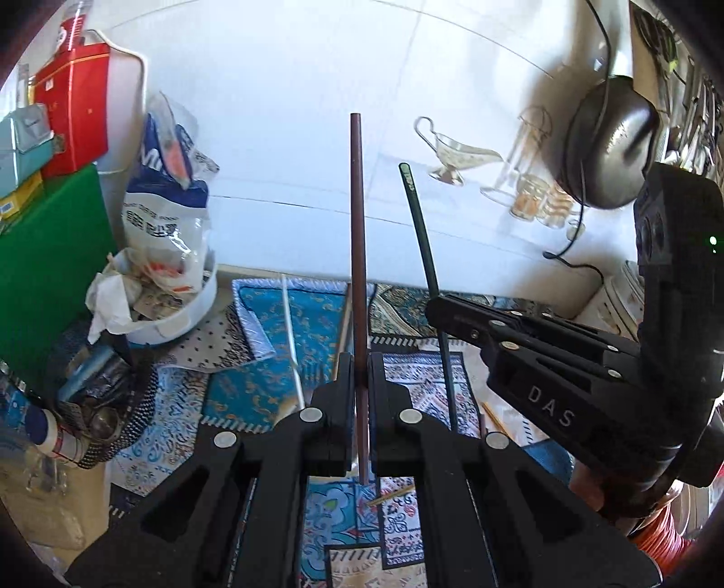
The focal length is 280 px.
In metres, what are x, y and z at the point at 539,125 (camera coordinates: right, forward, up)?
(0.243, 0.276, 0.228)

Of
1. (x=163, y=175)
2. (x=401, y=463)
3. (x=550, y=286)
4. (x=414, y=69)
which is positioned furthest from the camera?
(x=550, y=286)

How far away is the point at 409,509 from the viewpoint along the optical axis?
0.868 feet

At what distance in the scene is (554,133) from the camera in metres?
0.28

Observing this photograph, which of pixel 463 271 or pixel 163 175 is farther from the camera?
pixel 463 271

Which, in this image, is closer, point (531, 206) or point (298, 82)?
point (298, 82)

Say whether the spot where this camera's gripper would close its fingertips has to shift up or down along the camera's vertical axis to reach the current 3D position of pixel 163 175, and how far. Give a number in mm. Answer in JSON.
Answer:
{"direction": "up", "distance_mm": 146}

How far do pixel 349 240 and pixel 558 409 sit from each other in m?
0.37

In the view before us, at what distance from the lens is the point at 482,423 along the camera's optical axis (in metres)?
0.37

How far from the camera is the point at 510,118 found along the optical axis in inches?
10.84

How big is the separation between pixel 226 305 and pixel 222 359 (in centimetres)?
10.2

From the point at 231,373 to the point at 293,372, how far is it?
9.0 cm

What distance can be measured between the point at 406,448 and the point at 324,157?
337 mm

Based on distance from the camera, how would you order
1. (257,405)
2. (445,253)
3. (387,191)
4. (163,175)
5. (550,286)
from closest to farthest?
(163,175) → (257,405) → (387,191) → (445,253) → (550,286)

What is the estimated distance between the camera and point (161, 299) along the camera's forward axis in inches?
11.98

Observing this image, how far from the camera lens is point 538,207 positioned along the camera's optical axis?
1.207 ft

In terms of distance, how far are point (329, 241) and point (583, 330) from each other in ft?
1.15

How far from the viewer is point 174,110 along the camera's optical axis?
0.19m

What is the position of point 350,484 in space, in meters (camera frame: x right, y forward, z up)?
(-0.015, 0.278, -0.233)

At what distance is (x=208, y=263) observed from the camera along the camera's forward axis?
0.34m

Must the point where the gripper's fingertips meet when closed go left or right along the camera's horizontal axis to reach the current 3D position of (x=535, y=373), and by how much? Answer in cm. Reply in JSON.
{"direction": "right", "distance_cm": 5.8}

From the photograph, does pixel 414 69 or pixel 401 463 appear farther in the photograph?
pixel 414 69

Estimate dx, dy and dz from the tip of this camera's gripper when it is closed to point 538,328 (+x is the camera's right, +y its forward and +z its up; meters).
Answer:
(0.098, 0.002, 0.014)

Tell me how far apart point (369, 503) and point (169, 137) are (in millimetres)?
452

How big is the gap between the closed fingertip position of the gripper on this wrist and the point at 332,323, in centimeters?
32.8

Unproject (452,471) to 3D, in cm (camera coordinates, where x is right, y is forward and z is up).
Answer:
(2.1, 5.3, -4.2)

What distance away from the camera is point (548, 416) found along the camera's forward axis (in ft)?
0.23
